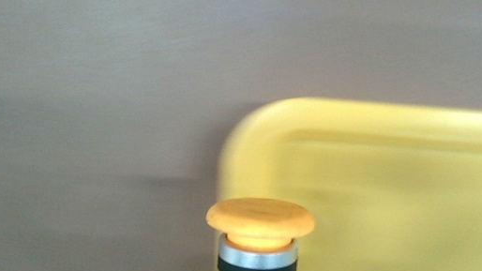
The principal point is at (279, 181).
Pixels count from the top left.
**how far is the yellow button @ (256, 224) from the camera along each axis (x right, y down, z forward)? give three numbers in millimeters.**
(-8, 15, 123)

